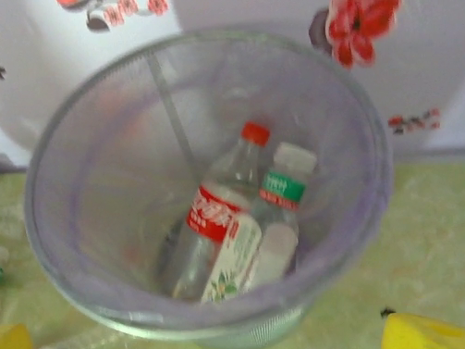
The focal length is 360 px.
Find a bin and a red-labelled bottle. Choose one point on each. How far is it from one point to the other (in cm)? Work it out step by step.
Bin: at (67, 279), depth ≈ 22.9 cm
Red-labelled bottle: at (219, 217), depth ≈ 37.5 cm
Difference across the image ≈ 10.9 cm
Depth difference = 37.5 - 22.9 = 14.6 cm
Straight-line distance = √(difference across the image² + depth difference²) = √(10.9² + 14.6²) = 18.2 cm
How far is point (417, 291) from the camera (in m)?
0.437
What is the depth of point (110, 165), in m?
0.358
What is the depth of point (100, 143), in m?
0.341
